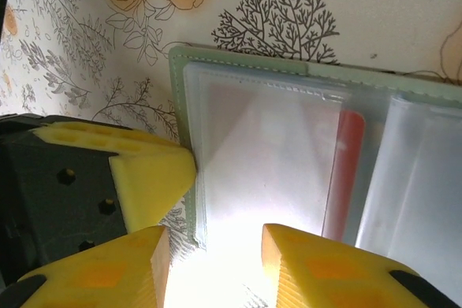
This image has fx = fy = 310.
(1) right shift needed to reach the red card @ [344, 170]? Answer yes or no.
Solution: yes
